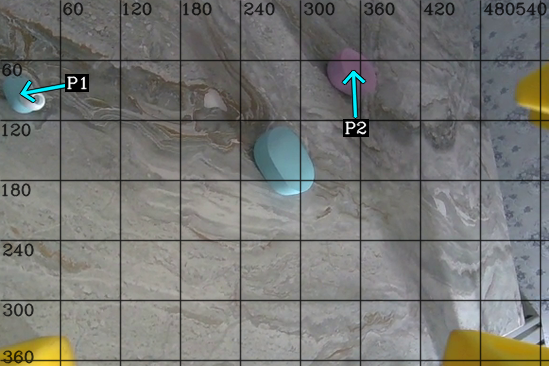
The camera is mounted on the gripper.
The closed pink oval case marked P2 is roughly 56 millimeters across.
